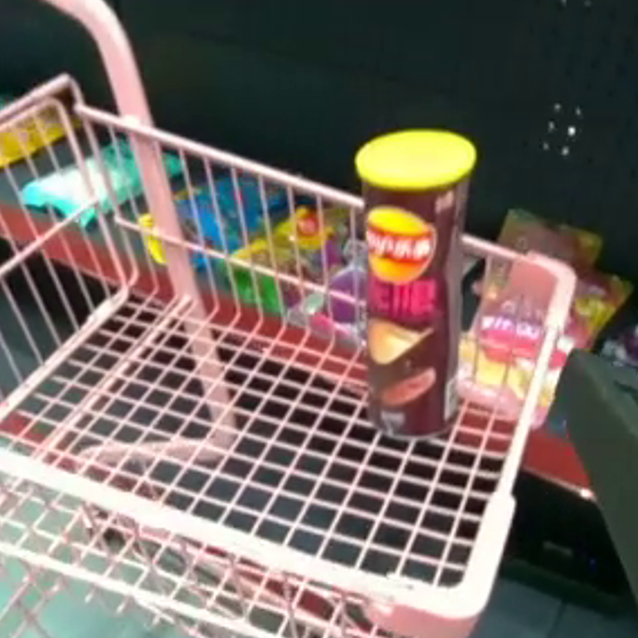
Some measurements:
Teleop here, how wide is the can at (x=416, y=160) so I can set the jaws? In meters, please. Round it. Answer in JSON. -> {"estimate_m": 0.06}
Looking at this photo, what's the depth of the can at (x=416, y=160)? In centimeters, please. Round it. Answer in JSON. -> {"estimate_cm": 43}
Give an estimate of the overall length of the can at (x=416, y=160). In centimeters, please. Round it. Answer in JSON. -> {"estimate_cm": 21}
